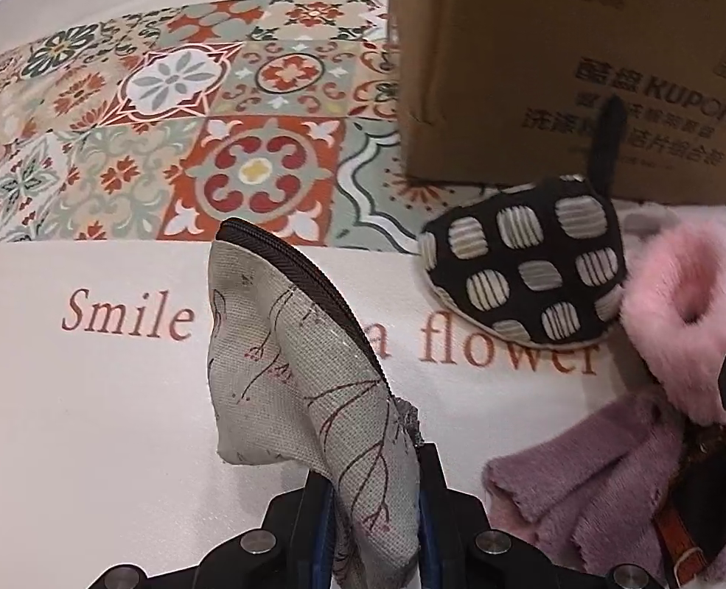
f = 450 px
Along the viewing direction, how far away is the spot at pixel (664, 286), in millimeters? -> approximately 158 mm
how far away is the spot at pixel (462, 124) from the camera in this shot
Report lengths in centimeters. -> approximately 20 cm
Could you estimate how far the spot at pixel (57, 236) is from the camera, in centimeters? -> approximately 23 cm
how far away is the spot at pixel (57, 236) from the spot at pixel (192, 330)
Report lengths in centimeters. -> approximately 12 cm
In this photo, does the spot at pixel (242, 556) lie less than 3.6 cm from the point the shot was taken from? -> no
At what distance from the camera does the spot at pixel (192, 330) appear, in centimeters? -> approximately 20 cm
